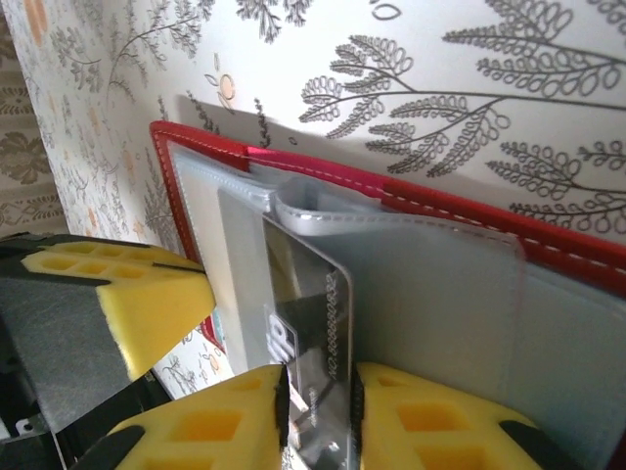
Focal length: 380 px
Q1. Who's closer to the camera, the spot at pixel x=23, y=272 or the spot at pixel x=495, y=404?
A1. The spot at pixel x=495, y=404

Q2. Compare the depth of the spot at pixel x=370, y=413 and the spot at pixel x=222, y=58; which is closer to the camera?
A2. The spot at pixel x=370, y=413

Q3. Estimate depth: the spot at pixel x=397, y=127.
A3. 0.07 meters

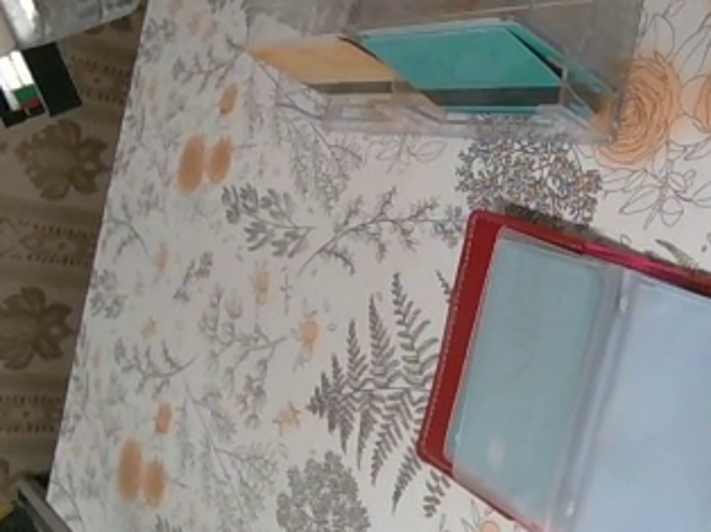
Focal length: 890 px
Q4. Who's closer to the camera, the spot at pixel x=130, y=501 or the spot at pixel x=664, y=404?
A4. The spot at pixel x=664, y=404

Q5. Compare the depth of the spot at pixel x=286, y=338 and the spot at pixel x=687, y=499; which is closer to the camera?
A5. The spot at pixel x=687, y=499

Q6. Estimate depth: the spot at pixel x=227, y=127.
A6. 0.56 meters

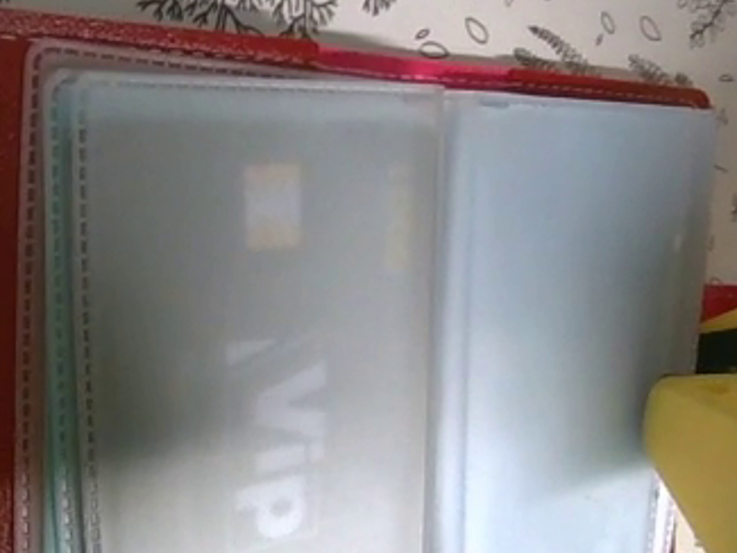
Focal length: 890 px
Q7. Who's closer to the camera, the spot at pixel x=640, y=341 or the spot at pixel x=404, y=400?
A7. The spot at pixel x=404, y=400

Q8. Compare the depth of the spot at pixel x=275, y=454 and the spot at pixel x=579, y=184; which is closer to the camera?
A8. The spot at pixel x=275, y=454

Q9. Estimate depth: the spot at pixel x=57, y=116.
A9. 0.10 meters

